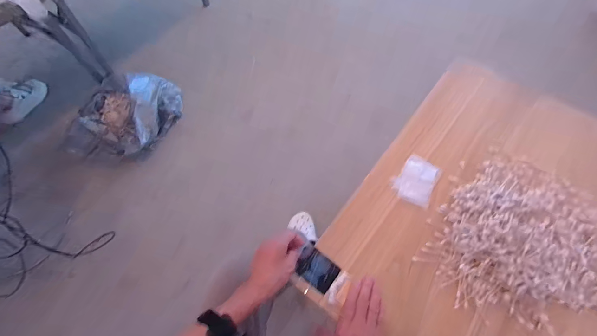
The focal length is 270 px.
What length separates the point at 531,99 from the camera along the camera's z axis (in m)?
0.730

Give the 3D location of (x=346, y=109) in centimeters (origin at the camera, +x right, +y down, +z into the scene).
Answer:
(26.9, -33.2, 155.1)

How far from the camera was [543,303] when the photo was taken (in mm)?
480

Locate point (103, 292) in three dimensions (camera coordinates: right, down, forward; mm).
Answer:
(-730, 464, 1026)

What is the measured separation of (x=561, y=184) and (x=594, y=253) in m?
0.149

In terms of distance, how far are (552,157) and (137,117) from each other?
1.377 metres

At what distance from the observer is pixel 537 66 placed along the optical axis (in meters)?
1.909

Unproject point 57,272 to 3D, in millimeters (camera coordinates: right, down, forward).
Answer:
(-859, 373, 978)

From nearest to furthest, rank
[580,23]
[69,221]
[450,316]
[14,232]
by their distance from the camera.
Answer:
[450,316] < [14,232] < [69,221] < [580,23]

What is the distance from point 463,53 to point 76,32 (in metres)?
2.284

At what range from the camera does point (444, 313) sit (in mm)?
487

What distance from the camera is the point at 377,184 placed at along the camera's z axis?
0.600 metres

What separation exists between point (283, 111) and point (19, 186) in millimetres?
1133

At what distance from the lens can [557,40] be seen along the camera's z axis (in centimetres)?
182.0

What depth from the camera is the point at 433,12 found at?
197.0cm

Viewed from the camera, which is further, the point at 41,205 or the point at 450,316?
the point at 41,205

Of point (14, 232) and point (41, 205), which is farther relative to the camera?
point (41, 205)

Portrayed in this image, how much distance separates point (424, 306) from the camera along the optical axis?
19.45 inches

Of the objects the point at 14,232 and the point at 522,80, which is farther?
the point at 522,80

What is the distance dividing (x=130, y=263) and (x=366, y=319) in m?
0.989

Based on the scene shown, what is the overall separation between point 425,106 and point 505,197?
0.281 meters

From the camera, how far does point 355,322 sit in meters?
0.461

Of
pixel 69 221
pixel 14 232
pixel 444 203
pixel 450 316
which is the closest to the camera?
pixel 450 316
